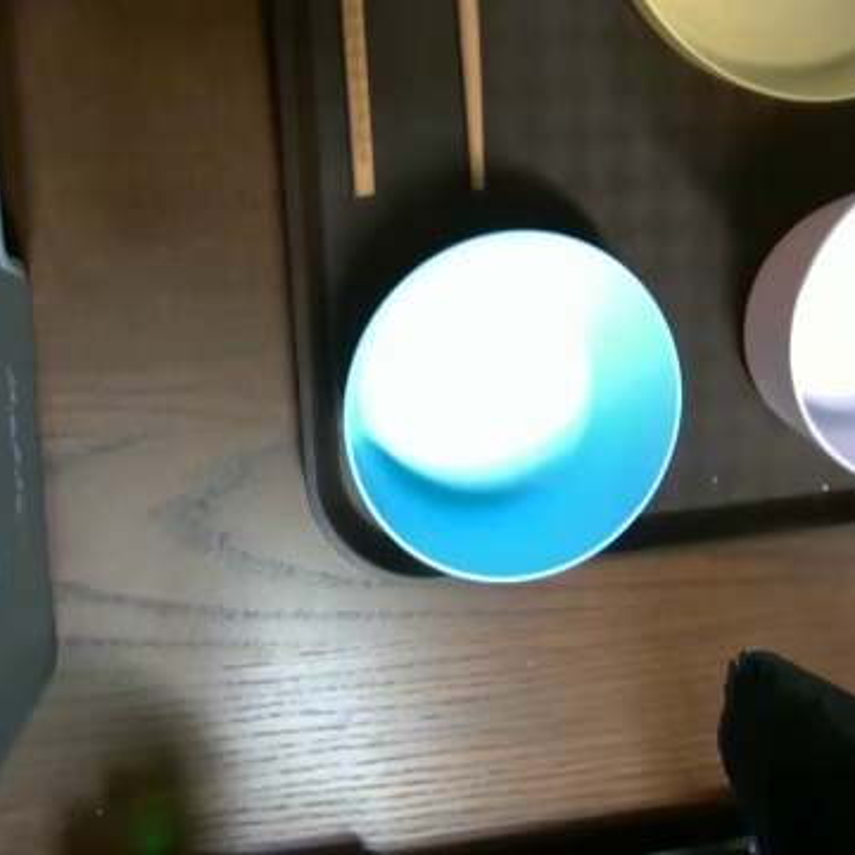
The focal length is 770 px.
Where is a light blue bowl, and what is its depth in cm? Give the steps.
Position in the image: (514, 530)
Edge pixels: (513, 231), (513, 580)
Size in the image = 580 - 231 = 349 px
Real size: about 11.9 cm
Depth = focal length * real size / size in the image = 770 * 11.9 / 349 = 26.3 cm
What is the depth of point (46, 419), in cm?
28.3
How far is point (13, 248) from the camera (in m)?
0.27
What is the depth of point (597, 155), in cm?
29.6
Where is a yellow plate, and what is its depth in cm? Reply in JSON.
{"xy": [799, 48], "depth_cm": 30.0}
